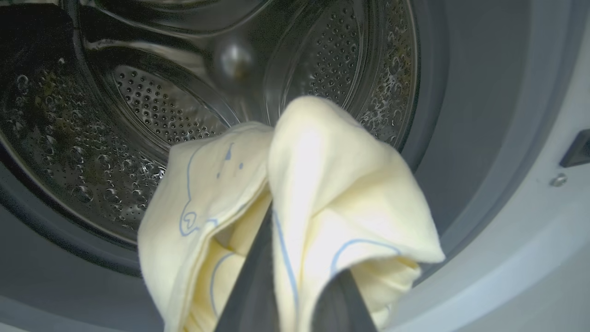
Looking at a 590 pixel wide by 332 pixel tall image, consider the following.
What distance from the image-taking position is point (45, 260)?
12.8 centimetres

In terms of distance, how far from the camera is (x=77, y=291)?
0.132 m

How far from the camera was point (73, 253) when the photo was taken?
0.476ft

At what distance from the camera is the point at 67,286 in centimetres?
12.9

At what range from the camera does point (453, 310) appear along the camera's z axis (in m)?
0.167

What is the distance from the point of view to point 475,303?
159mm

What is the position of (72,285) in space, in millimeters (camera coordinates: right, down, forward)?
(-134, 76, 131)

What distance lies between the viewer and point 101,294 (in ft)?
0.460

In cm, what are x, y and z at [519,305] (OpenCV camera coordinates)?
(15.7, 10.0, 14.8)

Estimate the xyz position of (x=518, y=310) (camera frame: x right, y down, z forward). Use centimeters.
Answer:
(15.8, 10.5, 14.9)

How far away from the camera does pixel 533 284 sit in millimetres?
139

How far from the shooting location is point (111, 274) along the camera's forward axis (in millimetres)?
153
